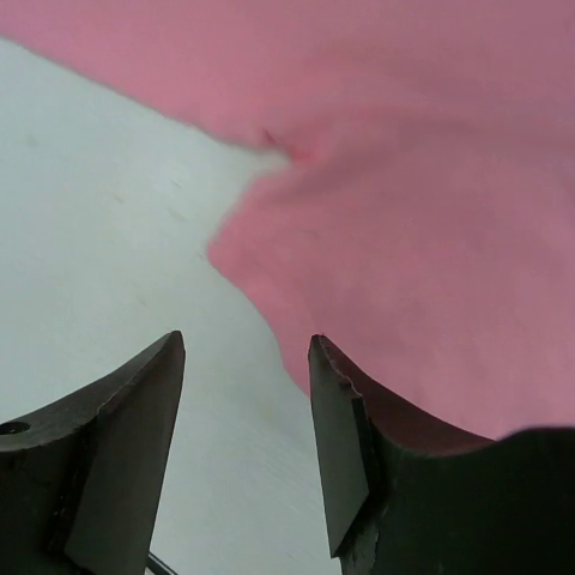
- Should the end effector go left or right so it's aligned with the pink cloth seen at 452,228?
= right
- How far to go forward till I'm level with the pink cloth seen at 452,228, in centimetres? Number only.
= 5.8
